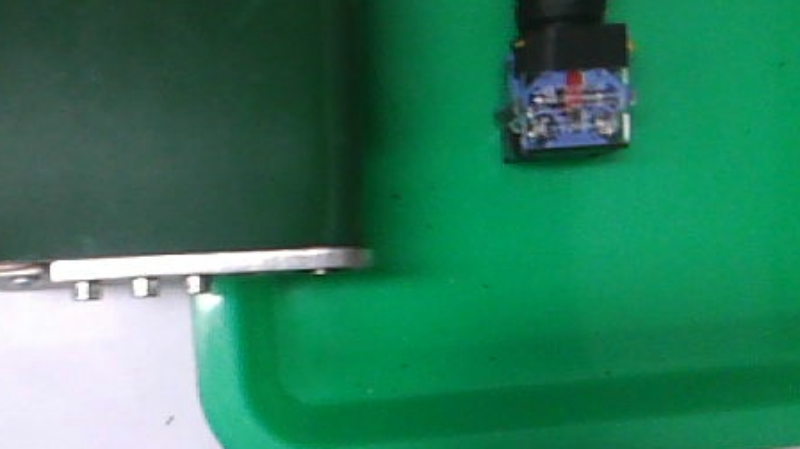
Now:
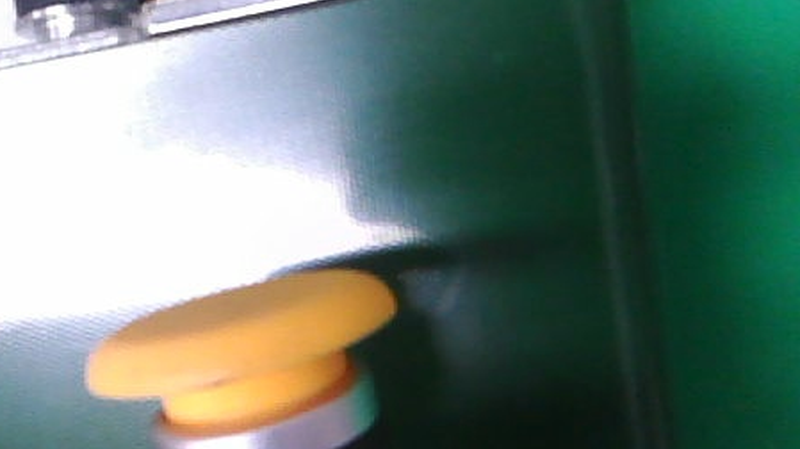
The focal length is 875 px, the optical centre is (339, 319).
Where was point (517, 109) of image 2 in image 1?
out of view
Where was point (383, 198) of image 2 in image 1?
out of view
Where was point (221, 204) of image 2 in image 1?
out of view
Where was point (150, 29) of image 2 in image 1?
out of view
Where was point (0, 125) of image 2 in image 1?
out of view
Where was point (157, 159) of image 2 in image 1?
out of view
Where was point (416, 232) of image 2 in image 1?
out of view
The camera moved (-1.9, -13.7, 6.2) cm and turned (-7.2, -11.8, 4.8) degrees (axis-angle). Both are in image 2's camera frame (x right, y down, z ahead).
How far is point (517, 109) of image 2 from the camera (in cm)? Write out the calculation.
In image 1: out of view, so can't triangulate
Depth by eye: about 14.5 cm
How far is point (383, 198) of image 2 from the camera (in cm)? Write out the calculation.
In image 1: out of view, so can't triangulate
Depth by eye: about 15.0 cm
